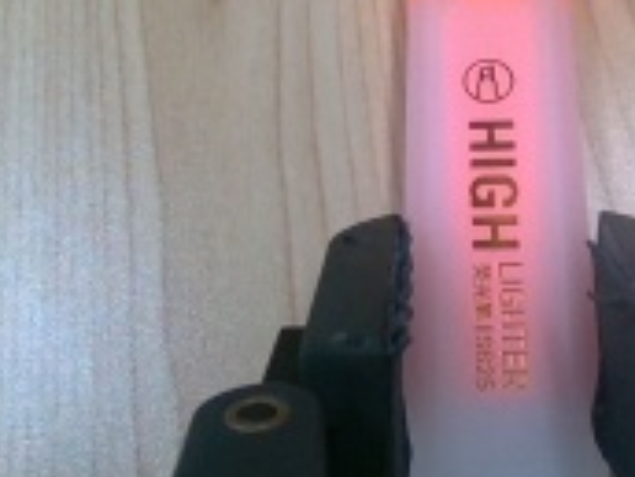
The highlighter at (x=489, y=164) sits 93 mm from the camera.
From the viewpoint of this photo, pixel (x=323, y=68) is 131 mm away.
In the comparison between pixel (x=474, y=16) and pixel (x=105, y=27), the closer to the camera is pixel (x=474, y=16).
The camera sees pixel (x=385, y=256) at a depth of 84 mm.
